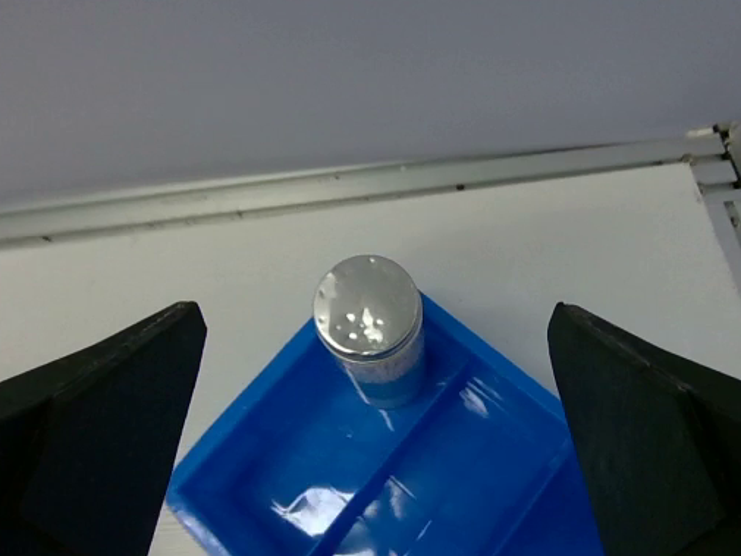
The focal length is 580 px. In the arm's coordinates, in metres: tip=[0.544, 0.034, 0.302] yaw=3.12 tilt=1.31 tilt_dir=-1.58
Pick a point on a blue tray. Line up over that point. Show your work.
Blue tray: at (392, 473)
Where the gripper would land: (410, 440)
Gap right in the picture ≈ -0.015 m
Gap up in the picture ≈ -0.018 m
Picture right, in the arm's axes = (cos(yaw), sin(yaw)) = (cos(3.12), sin(3.12)) = (-1.000, 0.022)
Picture up, in the arm's axes = (-sin(yaw), cos(yaw)) = (-0.022, -1.000)
Move = gap right · picture right + gap up · picture up = -0.015 · (-1.000, 0.022) + (-0.018) · (-0.022, -1.000) = (0.015, 0.018) m
Target = tip + move = (0.544, 0.034) + (0.015, 0.018) = (0.559, 0.052) m
Length of the move = √(0.015² + 0.018²) = 0.023 m
Lined up already (within 0.02 m)? 0.023 ≥ 0.02, so no
